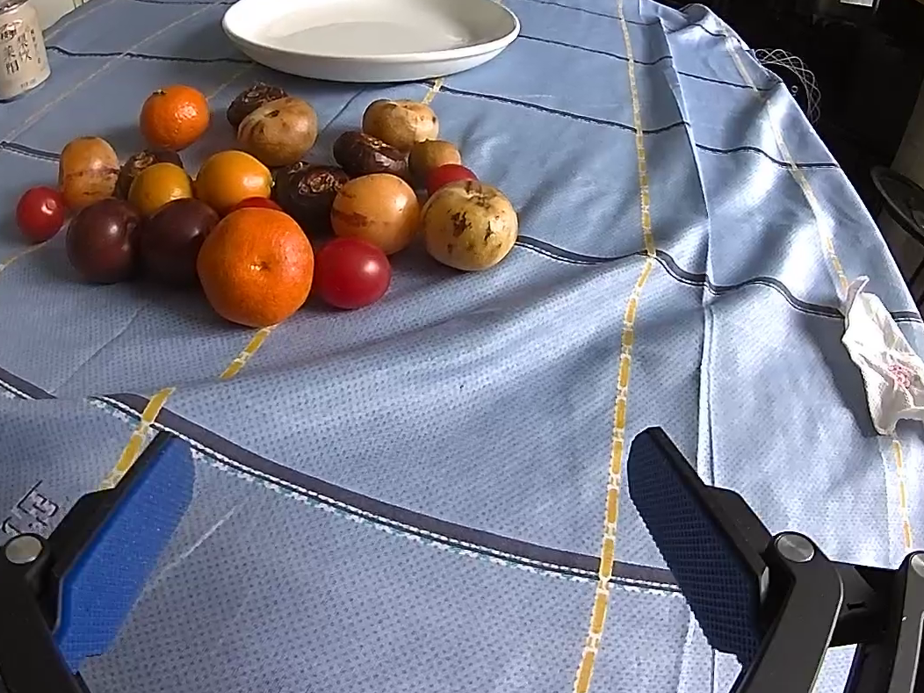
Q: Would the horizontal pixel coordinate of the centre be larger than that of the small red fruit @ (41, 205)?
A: yes
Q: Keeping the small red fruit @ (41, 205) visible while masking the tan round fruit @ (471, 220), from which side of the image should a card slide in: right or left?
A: right
